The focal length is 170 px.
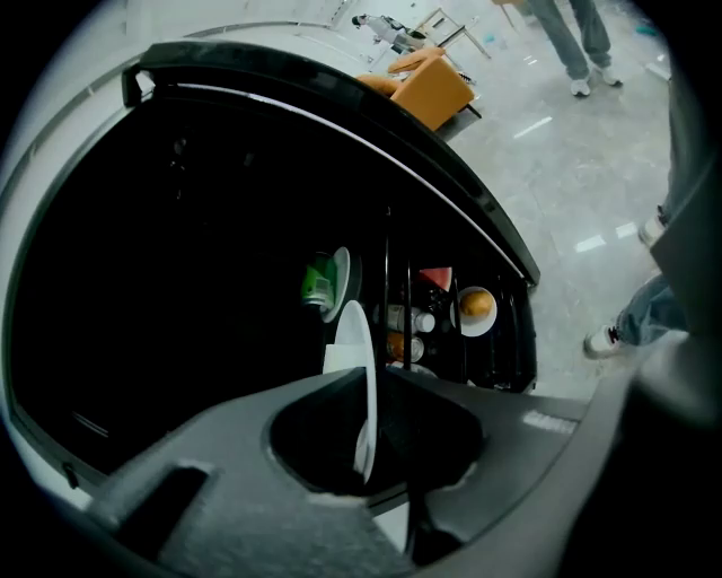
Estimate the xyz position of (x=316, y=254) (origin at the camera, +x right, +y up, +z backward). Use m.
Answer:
(-0.098, 0.066, -0.339)

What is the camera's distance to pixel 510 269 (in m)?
0.375

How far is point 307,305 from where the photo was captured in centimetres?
28.8

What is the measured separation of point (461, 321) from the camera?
42.4 cm

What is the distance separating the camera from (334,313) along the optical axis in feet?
0.944

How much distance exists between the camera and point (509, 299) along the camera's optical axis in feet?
1.466

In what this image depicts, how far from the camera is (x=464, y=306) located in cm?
43.2

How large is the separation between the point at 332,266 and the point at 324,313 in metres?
0.094

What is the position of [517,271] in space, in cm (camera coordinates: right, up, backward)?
(43.3, 4.3, -38.7)

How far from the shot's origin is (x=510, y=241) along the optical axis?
28.7 cm

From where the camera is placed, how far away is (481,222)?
0.247m

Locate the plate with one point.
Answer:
(370, 386)
